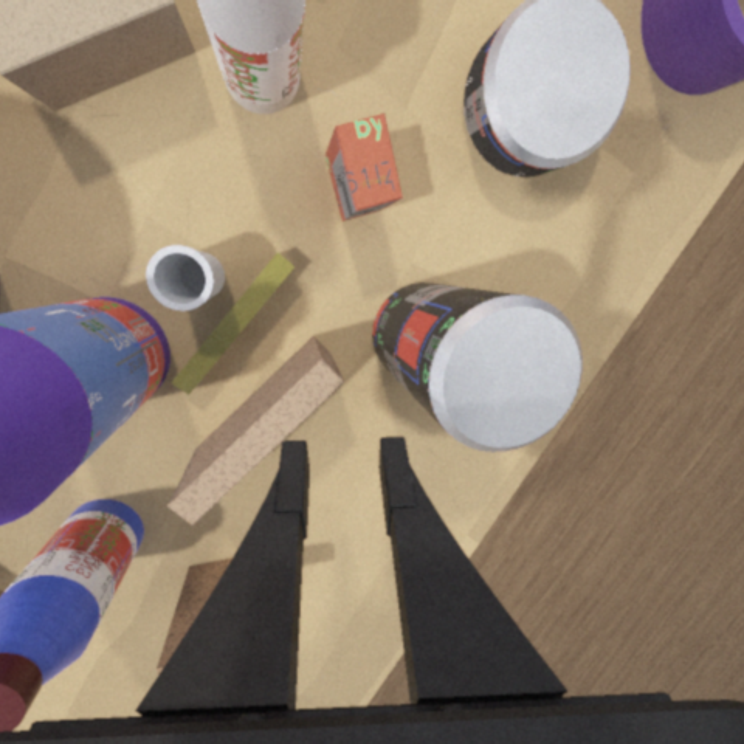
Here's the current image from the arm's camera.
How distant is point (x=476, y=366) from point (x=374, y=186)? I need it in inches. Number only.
4.1
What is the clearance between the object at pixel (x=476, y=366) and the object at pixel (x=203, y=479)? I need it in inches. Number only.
1.1
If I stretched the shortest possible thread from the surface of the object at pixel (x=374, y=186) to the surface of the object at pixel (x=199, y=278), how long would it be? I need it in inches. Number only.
3.0
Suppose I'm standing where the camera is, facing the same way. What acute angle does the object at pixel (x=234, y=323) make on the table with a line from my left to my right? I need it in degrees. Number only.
48
